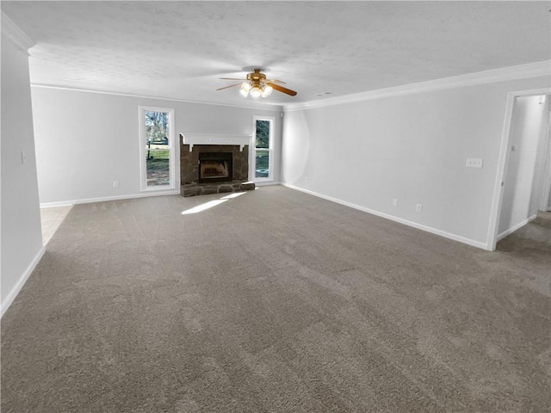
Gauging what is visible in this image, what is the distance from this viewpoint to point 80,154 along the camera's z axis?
5.78 meters

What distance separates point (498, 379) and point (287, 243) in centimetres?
257

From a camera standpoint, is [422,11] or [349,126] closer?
[422,11]

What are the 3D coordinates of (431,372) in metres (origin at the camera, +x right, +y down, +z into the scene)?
(0.99, 1.05, 1.87)

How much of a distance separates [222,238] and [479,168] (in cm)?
370

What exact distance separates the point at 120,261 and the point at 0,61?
6.88ft

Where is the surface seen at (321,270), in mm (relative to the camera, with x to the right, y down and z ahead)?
(509, 709, 3250)

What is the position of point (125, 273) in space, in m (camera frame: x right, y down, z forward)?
(-1.57, 0.70, 3.07)

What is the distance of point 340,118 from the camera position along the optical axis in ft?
20.9

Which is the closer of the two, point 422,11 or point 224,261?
point 422,11

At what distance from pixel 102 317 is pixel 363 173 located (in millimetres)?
5023

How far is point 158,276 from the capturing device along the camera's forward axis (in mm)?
3016

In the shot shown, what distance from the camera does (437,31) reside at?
2467mm

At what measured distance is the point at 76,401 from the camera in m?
1.59

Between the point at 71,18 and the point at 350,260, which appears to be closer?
the point at 71,18

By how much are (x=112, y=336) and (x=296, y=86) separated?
4.51m

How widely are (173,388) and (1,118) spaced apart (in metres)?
2.54

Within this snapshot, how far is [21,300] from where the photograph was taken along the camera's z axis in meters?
2.49

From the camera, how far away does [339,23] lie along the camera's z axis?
2.38 m

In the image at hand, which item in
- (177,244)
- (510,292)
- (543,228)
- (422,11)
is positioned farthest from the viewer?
(543,228)

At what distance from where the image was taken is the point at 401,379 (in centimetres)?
180

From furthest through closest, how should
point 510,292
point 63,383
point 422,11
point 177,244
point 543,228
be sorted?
point 543,228
point 177,244
point 510,292
point 422,11
point 63,383

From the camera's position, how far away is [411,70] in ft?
12.6
